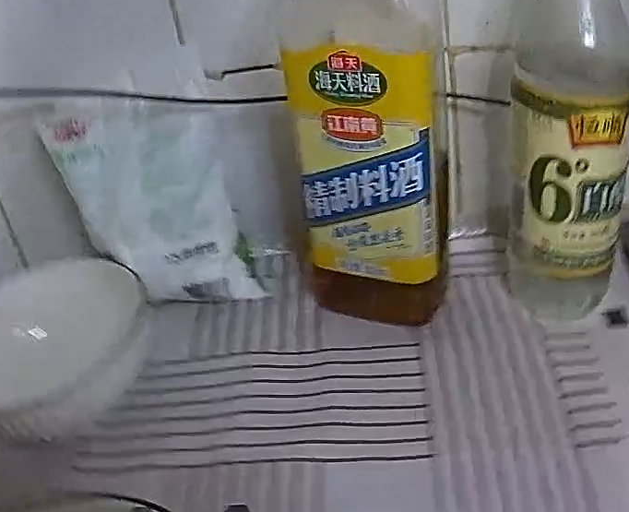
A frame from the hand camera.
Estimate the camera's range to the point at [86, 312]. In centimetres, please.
36.8 cm
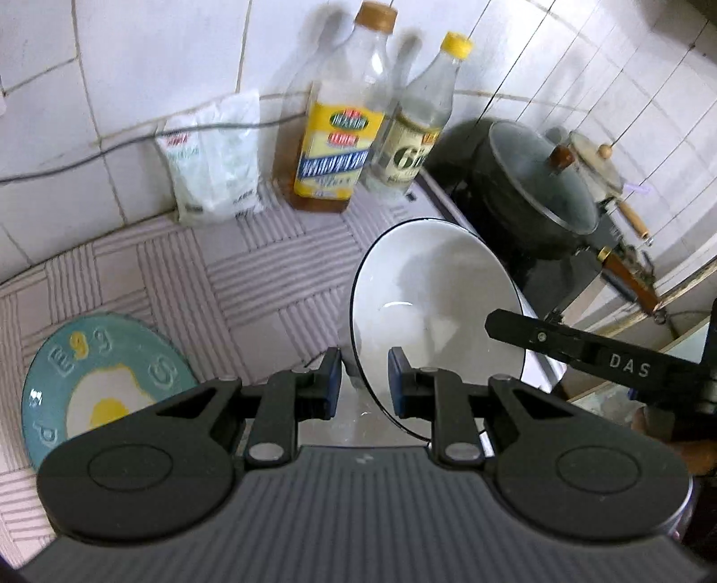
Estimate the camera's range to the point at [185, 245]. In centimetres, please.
34.4 cm
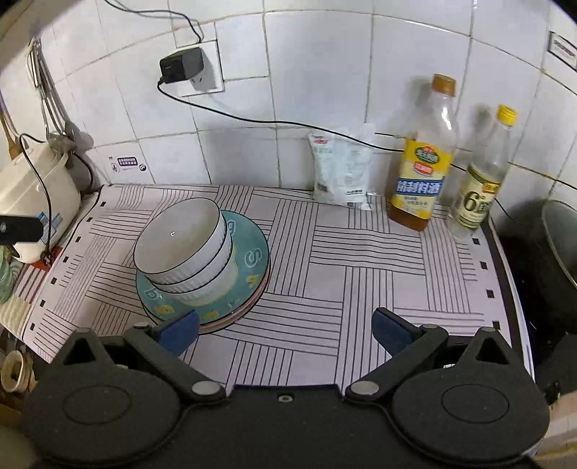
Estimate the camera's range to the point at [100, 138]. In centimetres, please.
46.5 cm
